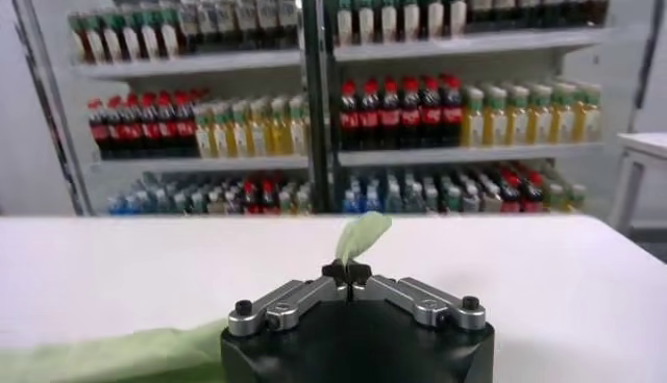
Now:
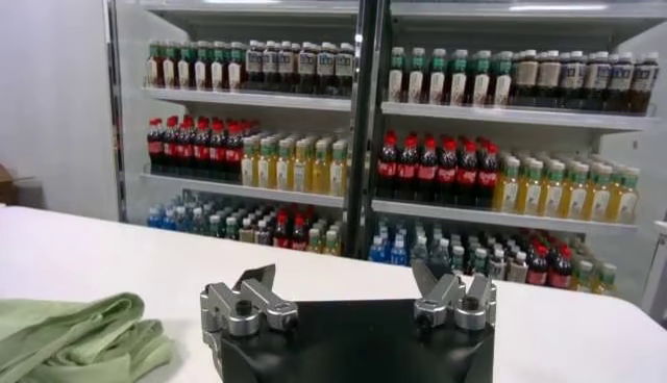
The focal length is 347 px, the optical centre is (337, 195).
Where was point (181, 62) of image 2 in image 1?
[108, 33]
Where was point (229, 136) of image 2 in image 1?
[179, 109]
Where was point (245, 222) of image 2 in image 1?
[212, 196]
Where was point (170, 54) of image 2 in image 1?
[93, 25]
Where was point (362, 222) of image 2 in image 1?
[330, 179]
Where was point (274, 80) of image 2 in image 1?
[215, 40]
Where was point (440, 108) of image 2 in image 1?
[396, 47]
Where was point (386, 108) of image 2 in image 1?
[339, 55]
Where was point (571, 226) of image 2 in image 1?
[540, 152]
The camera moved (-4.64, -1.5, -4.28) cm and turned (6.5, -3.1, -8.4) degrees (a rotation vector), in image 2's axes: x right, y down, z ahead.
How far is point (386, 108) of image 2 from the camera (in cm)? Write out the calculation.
In image 1: (339, 55)
Lens distortion: small
Without the rotation = (339, 55) rotated by (-6.5, 3.1, 8.4) degrees = (374, 102)
Parallax in x = 374 - 386 = -12 px
Pixels from centre = 374 - 337 = 37 px
Depth = (focal length * move right - pixels from centre * move ahead) / parallax = (347 * (-4.64) - 37 * (-4.28)) / (-12) = (-1610.08 - (-158.36)) / (-12) = -1451.72 / (-12) = 121.0 cm
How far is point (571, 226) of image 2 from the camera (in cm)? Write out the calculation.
In image 1: (540, 152)
Lens distortion: small
Without the rotation = (540, 152) rotated by (-6.5, 3.1, 8.4) degrees = (567, 223)
Parallax in x = 567 - 571 = -4 px, too small to triangulate
Depth by eye ≈ 115.3 cm
